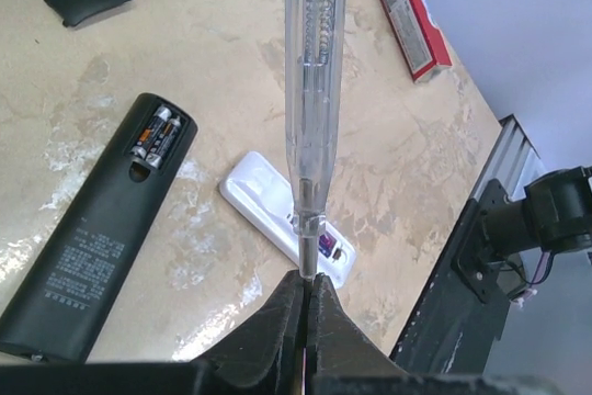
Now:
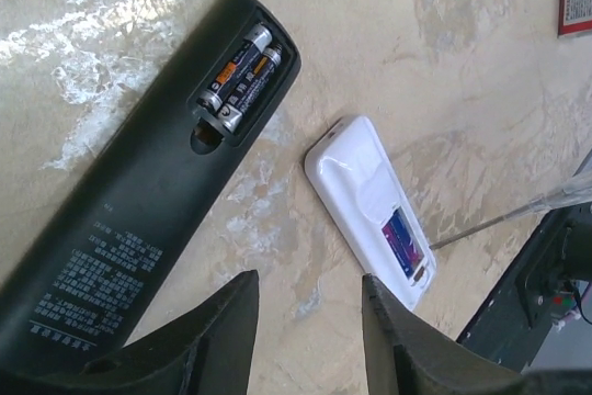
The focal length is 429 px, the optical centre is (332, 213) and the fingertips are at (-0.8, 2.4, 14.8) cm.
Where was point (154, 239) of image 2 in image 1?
[117, 237]
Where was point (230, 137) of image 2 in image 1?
[156, 171]
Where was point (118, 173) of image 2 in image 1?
[87, 199]
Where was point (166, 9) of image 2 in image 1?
[103, 112]
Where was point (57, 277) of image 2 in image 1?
[58, 262]
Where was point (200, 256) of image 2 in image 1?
[156, 257]
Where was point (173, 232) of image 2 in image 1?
[129, 232]
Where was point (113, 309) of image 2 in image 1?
[97, 282]
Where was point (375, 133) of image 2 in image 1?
[265, 160]
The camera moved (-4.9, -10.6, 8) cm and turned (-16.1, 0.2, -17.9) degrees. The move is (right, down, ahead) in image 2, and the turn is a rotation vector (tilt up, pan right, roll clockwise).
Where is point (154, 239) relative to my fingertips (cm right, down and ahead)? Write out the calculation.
Match in image 1: (117, 237)
Lens distortion: small
With the camera's turn undone = (117, 237) rotated by (16.1, -0.2, 17.9) degrees = (128, 45)
Disparity in y = 45 - 239 = -194 px
Pixels from centre = 45 - 213 = -168 px
Depth = (focal length * move down - pixels from centre * move ahead) / disparity = (429 * (-10.6) - (-168) * 8) / (-194) = (-4547.4 - (-1344)) / (-194) = -3203.4 / (-194) = 16.5 cm
Right of the camera = (x - centre x) * depth / focal length = (154 - 332) * 16.5 / 429 = -6.8 cm
Down from the camera = (y - centre y) * depth / focal length = (239 - 213) * 16.5 / 429 = 1.0 cm
Offset = (right, down, depth) - fingertips = (-6.8, 1.0, 16.5) - (-0.8, 2.4, 14.8) = (-6.0, -1.4, 1.7) cm
Between the fingers? no
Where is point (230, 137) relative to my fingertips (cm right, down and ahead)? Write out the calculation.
Match in image 1: (156, 171)
Lens distortion: small
With the camera's turn undone = (156, 171) rotated by (16.1, -0.2, 17.9) degrees = (182, -15)
Disparity in y = -15 - 137 = -152 px
Pixels from centre = -15 - 213 = -228 px
Depth = (focal length * move down - pixels from centre * move ahead) / disparity = (429 * (-10.6) - (-228) * 8) / (-152) = (-4547.4 - (-1824)) / (-152) = -2723.4 / (-152) = 17.9 cm
Right of the camera = (x - centre x) * depth / focal length = (230 - 332) * 17.9 / 429 = -4.3 cm
Down from the camera = (y - centre y) * depth / focal length = (137 - 213) * 17.9 / 429 = -3.2 cm
Offset = (right, down, depth) - fingertips = (-4.3, -3.2, 17.9) - (-0.8, 2.4, 14.8) = (-3.5, -5.6, 3.1) cm
Between the fingers? no
